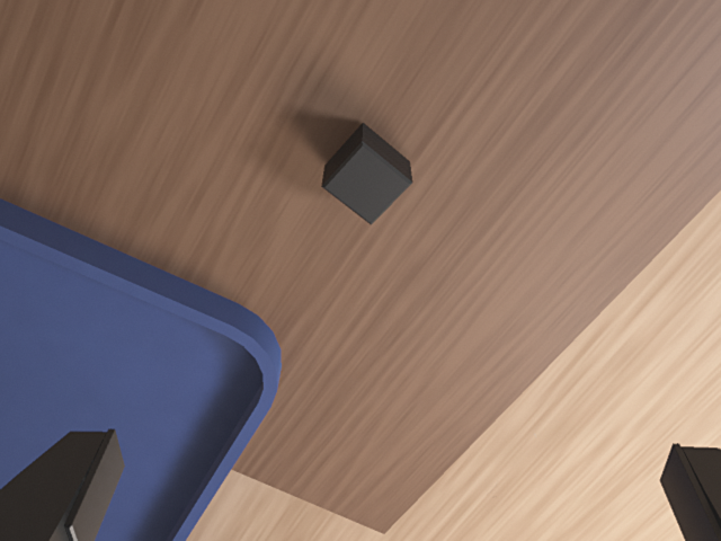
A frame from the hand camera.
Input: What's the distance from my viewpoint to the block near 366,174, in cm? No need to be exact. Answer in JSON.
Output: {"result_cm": 25}
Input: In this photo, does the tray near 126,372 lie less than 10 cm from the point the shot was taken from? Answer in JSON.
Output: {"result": false}
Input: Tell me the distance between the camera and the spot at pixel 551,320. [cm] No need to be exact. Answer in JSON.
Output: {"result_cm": 31}
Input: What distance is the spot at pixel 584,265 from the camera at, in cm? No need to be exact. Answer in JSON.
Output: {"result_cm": 29}
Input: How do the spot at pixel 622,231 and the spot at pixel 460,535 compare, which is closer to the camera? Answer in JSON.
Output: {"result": "spot at pixel 622,231"}
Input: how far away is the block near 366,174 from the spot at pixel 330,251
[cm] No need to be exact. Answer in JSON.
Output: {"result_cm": 5}
